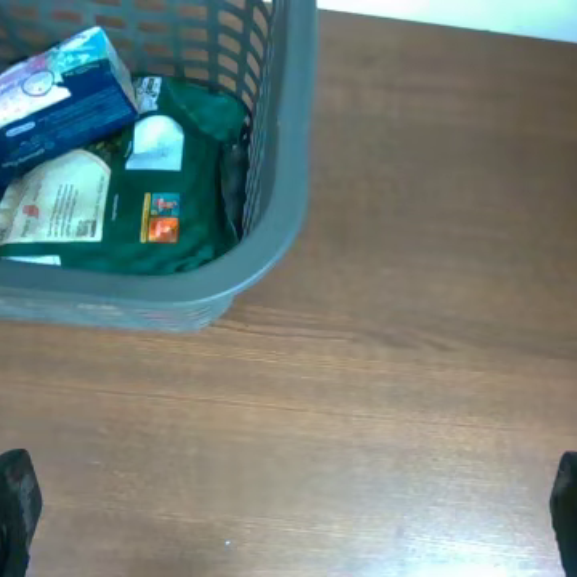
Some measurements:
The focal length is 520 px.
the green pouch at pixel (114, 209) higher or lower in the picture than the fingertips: Higher.
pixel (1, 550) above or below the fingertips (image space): Below.
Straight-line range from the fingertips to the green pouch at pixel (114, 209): 0.36m.
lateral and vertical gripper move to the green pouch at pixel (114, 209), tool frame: Left 0.15m and down 0.04m.
